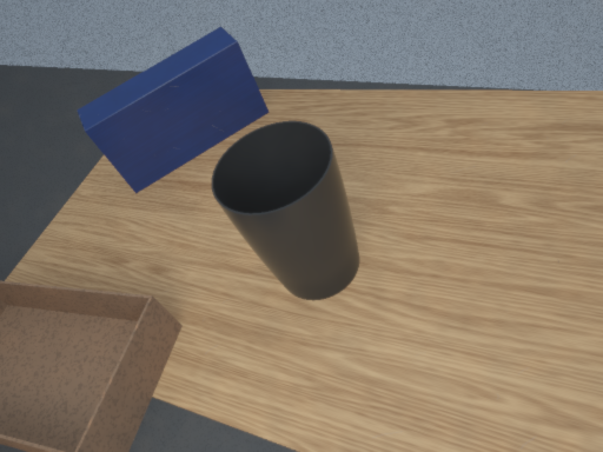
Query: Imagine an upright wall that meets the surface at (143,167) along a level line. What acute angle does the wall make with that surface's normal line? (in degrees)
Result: 90°.
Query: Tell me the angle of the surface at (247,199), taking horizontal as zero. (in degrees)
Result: 87°.
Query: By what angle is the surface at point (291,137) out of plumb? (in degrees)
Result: 1°.
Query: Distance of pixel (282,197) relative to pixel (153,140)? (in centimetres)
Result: 18.7 centimeters.
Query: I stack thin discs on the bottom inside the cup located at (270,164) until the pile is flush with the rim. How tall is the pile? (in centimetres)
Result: 11.2 centimeters.
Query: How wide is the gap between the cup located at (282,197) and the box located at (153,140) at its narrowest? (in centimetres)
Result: 17.2 centimeters.
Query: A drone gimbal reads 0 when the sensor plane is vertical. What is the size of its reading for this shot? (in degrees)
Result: 47°.
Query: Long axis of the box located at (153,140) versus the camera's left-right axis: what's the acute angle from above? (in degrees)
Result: 29°.
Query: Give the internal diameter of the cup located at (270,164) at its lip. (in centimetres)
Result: 8.0 centimeters.
